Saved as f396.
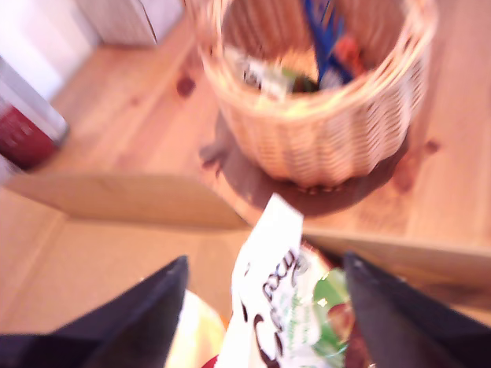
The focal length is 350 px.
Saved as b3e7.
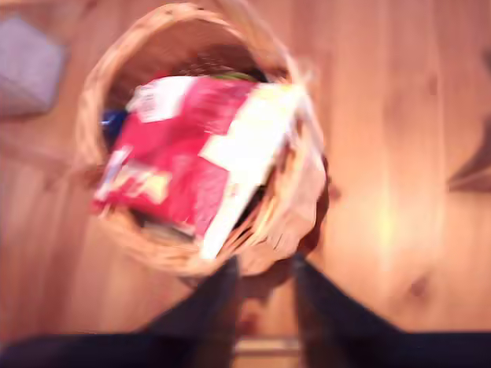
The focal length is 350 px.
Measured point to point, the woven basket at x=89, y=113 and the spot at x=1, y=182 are 290 millimetres apart.
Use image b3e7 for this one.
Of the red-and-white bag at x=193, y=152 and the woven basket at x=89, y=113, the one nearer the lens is the red-and-white bag.
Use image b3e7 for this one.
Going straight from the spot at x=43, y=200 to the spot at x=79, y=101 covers 140 millimetres.
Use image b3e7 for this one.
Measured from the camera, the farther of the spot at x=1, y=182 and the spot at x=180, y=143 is the spot at x=1, y=182.
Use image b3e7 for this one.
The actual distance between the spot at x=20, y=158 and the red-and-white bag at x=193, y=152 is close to 381 millimetres.
